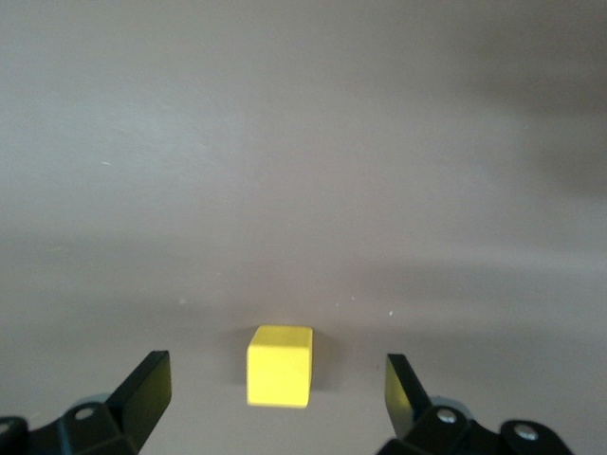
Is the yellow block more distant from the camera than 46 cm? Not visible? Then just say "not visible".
no
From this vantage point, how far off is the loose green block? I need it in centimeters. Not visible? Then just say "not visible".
not visible
